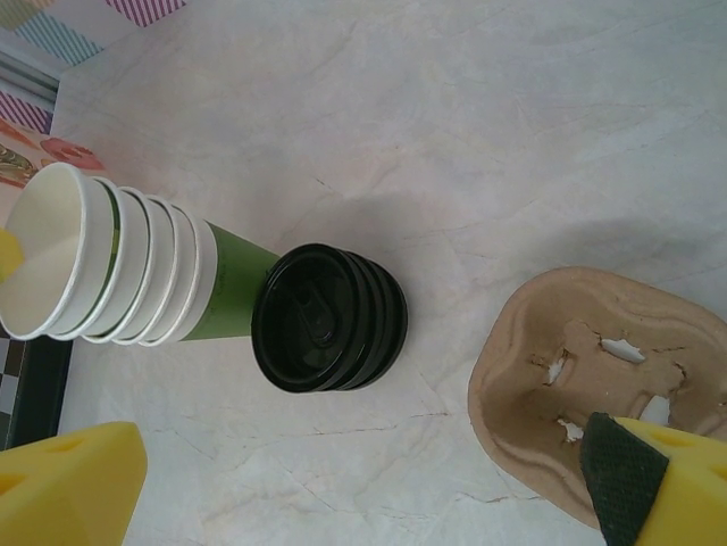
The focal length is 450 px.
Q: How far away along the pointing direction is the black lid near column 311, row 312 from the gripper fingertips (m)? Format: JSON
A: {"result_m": 0.184}
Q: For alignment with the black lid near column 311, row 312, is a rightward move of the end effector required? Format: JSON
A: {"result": false}
